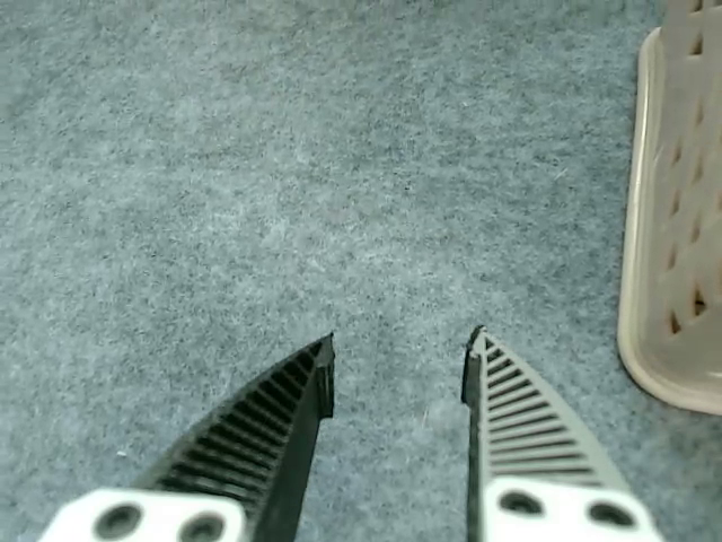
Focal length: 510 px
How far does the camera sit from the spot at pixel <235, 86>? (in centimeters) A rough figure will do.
approximately 23 cm
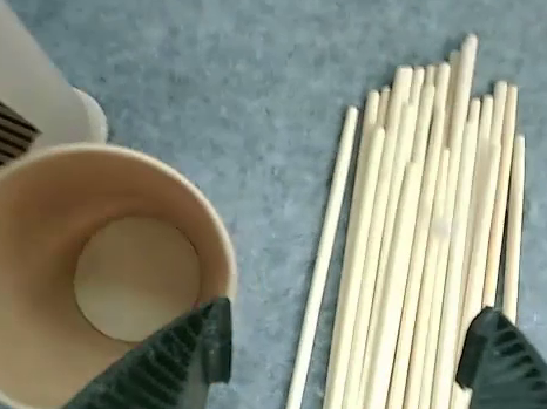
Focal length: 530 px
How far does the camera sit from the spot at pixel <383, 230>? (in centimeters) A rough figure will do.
approximately 23 cm
